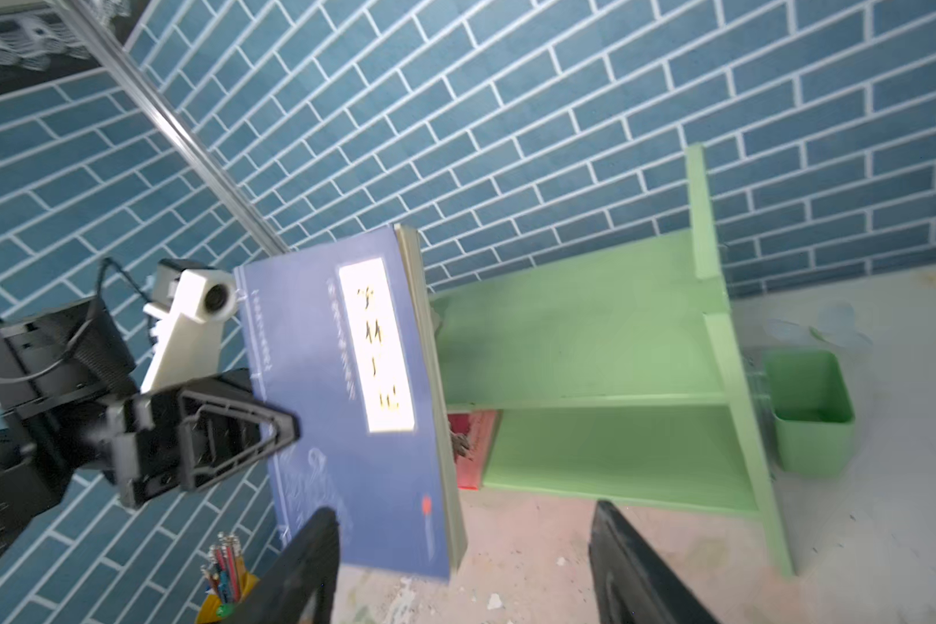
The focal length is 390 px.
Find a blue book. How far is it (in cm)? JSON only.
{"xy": [334, 302], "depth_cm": 21.8}
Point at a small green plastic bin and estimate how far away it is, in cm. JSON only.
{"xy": [812, 405], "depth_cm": 46.0}
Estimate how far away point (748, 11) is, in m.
0.450
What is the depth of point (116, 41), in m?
0.732
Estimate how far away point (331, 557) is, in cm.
9.0
